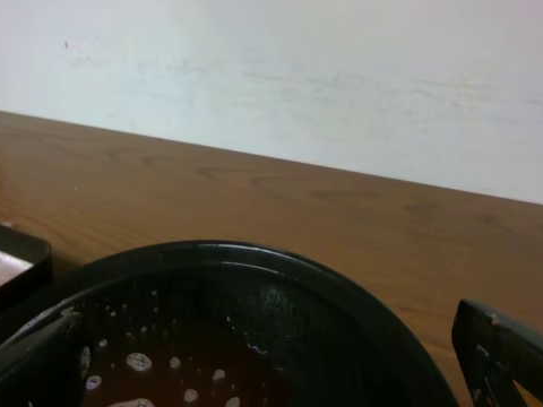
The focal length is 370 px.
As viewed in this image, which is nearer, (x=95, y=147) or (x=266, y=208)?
(x=266, y=208)

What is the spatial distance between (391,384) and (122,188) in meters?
0.436

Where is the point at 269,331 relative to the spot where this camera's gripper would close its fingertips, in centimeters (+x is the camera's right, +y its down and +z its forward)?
(0.1, 7.4, 21.4)

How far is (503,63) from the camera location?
48.5 centimetres

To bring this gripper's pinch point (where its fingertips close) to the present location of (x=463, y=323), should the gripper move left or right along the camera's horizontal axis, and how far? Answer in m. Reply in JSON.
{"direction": "right", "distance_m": 0.051}

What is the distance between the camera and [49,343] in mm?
77

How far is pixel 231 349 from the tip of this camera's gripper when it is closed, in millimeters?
216

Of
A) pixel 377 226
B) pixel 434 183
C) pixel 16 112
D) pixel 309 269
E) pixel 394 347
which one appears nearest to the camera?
pixel 394 347

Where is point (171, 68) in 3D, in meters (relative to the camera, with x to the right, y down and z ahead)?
(-0.179, -0.242, 0.648)

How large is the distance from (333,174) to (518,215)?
26.4 cm

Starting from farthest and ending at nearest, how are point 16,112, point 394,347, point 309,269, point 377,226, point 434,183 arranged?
point 16,112 → point 434,183 → point 377,226 → point 309,269 → point 394,347

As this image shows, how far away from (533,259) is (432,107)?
239mm

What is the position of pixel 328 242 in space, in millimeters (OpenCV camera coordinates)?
(67, 46, 437)

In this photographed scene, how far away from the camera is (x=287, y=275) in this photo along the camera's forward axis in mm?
359

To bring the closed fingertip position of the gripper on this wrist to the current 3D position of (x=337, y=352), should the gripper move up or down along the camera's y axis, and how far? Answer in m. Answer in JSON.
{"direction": "down", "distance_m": 0.084}

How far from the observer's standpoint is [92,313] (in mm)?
317

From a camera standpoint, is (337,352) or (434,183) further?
(434,183)

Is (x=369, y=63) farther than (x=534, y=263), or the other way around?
(x=369, y=63)

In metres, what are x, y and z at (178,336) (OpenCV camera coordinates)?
(-0.077, 0.110, 0.302)

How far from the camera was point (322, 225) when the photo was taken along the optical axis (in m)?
0.470

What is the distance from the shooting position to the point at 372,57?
53.0 cm

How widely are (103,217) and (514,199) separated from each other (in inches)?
22.93

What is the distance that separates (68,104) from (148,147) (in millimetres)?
253

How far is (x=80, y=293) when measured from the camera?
1.085 ft

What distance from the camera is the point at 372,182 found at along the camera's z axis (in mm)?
582

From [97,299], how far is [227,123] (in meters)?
0.409

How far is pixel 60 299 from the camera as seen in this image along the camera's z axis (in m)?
0.319
